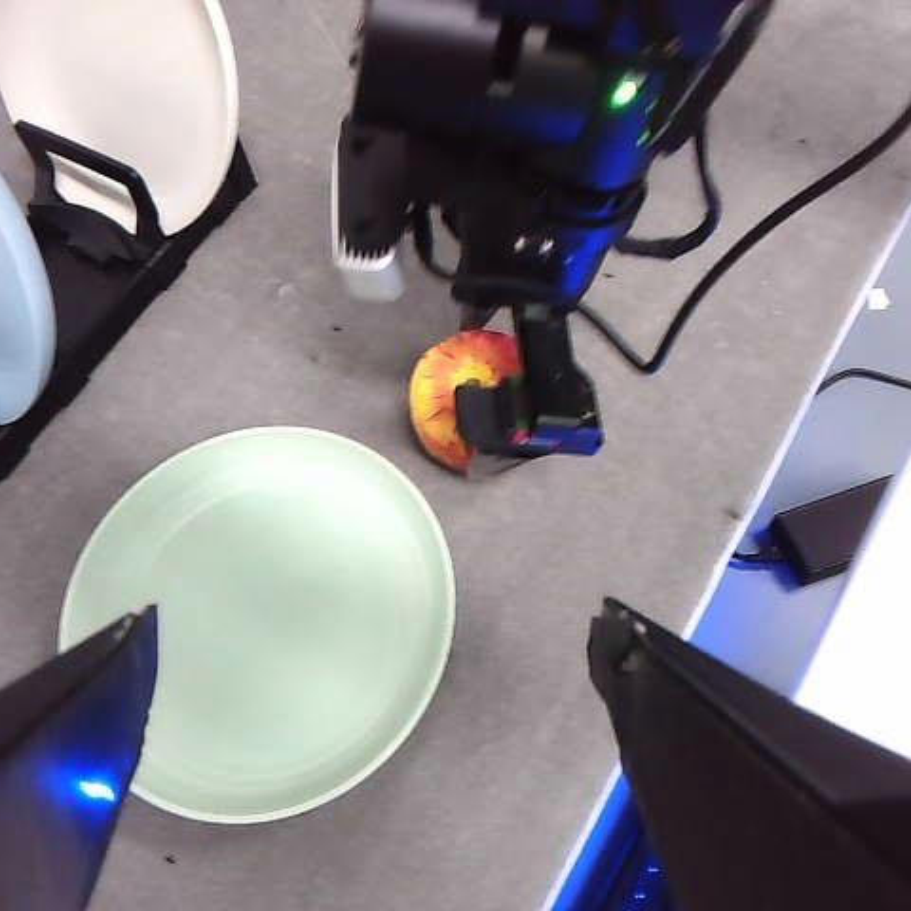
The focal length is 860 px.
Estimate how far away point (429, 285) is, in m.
0.532
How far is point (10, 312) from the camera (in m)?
0.470
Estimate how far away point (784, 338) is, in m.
0.479
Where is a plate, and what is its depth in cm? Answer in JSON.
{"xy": [291, 555], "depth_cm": 46.2}
